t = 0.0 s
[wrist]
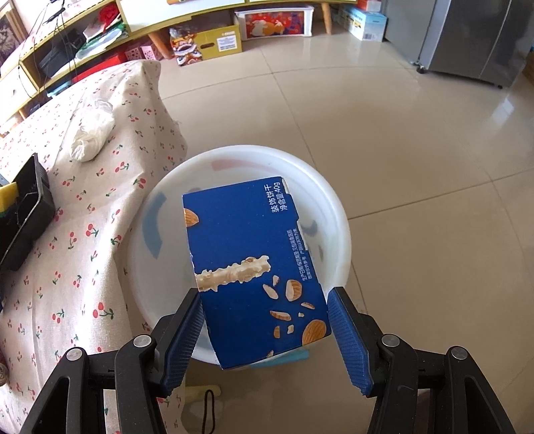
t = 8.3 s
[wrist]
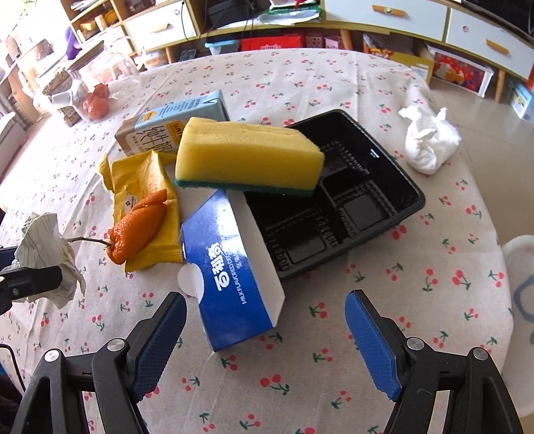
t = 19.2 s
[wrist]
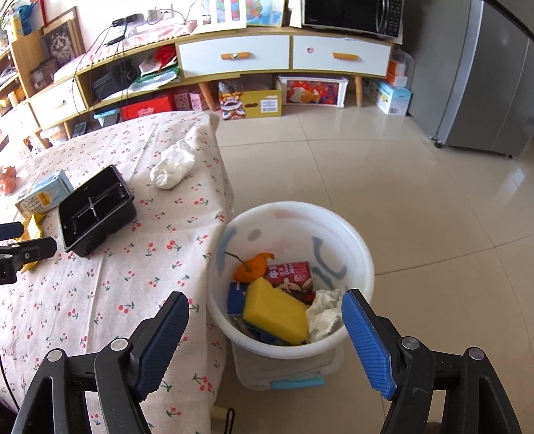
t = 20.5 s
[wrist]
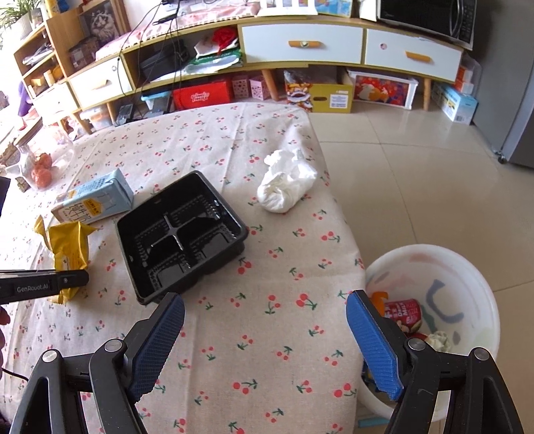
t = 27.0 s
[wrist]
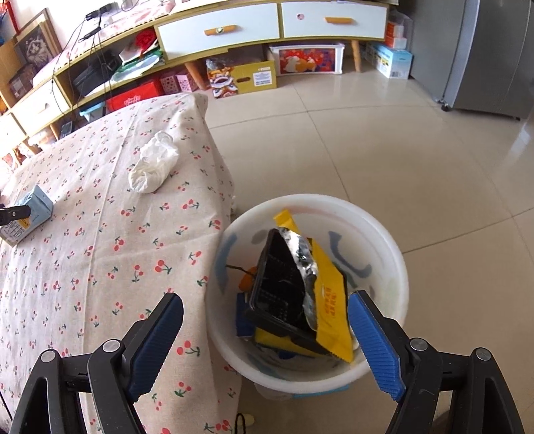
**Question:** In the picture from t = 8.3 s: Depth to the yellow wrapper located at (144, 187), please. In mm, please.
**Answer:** Maybe 205 millimetres.

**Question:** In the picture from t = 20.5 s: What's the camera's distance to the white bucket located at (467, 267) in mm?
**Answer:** Somewhere near 202 millimetres.

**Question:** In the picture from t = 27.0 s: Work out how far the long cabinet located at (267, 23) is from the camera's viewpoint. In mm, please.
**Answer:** About 740 millimetres from the camera.

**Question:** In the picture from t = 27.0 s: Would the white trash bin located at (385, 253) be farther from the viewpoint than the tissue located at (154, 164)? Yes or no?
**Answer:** No.

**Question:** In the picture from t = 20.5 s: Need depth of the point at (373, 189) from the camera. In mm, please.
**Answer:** That's 683 millimetres.

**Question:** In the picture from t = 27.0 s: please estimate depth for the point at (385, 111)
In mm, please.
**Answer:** Its depth is about 825 millimetres.

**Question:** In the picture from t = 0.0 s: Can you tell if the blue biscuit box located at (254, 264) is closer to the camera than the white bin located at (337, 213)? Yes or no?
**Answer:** Yes.

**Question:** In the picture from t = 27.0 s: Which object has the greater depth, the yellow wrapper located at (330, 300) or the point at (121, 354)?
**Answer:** I'd go with the yellow wrapper located at (330, 300).

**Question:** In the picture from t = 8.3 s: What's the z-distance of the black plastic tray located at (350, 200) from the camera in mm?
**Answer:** 182 millimetres, roughly.

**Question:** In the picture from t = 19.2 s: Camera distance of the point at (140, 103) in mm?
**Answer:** Roughly 993 millimetres.

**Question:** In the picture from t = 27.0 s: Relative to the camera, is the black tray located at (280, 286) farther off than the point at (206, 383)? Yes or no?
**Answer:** Yes.

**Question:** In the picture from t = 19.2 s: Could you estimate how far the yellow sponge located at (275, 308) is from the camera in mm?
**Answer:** The depth is 284 millimetres.

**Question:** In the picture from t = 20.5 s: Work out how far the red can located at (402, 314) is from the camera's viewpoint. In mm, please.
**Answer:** The camera is 275 millimetres from the red can located at (402, 314).

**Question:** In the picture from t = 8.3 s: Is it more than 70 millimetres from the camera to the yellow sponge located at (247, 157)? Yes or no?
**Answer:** Yes.

